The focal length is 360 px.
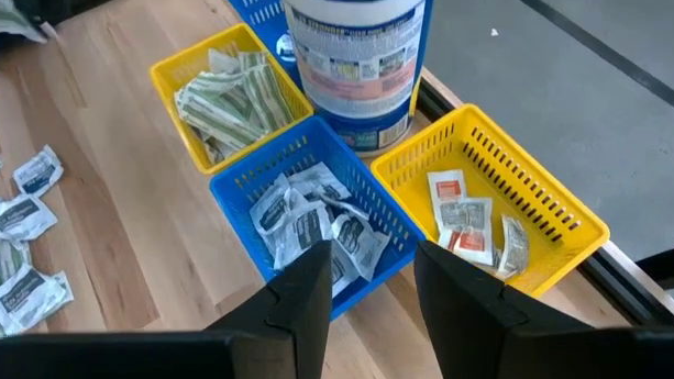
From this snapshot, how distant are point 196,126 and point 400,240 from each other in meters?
0.222

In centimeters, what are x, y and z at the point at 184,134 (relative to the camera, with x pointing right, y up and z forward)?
(-13.7, 4.9, 32.1)

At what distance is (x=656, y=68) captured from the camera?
56.49 inches

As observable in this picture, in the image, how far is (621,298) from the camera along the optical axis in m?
0.268

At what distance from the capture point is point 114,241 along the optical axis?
345mm

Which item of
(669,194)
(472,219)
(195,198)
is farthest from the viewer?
(669,194)

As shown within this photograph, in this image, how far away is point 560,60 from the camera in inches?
58.77

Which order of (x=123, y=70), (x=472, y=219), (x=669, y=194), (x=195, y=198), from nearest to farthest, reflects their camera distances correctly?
(x=472, y=219), (x=195, y=198), (x=123, y=70), (x=669, y=194)

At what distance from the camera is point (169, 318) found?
0.308 metres

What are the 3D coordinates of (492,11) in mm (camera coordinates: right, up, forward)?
(738, 847, 1666)

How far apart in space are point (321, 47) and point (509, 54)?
158.1cm

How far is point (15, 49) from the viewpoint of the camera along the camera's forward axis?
477mm

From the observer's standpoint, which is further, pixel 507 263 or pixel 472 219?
pixel 472 219

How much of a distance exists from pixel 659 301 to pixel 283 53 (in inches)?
17.04

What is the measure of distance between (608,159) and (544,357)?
5.136 ft

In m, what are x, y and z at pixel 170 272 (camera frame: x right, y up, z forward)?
(-0.152, -0.077, 0.326)

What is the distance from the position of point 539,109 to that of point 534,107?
0.019 metres

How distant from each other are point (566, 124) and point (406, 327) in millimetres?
1398

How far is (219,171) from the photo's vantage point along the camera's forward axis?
0.302 meters

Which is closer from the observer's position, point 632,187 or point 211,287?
point 211,287

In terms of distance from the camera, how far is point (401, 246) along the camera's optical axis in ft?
0.972

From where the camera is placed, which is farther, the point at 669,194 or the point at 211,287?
the point at 669,194

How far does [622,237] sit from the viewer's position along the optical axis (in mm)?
1147
